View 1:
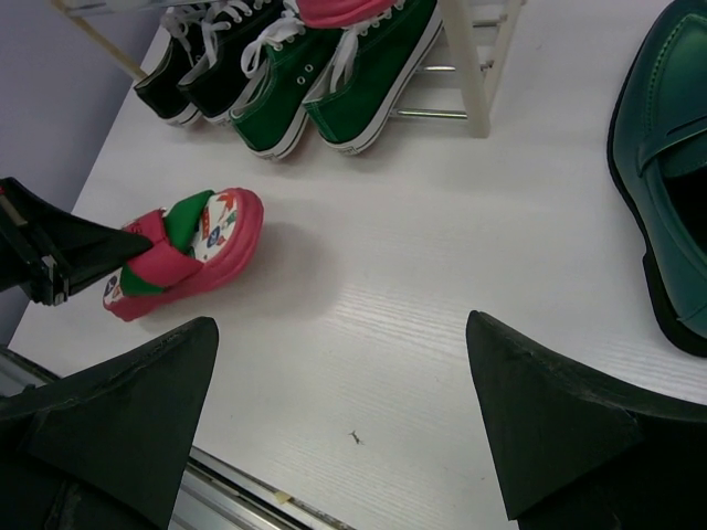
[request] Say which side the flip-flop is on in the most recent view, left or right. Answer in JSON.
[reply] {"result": "left"}
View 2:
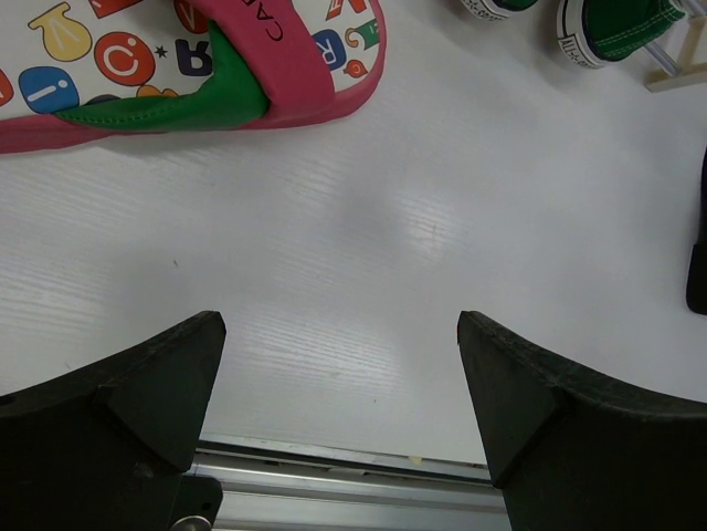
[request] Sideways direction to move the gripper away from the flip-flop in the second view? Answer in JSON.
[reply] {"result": "right"}
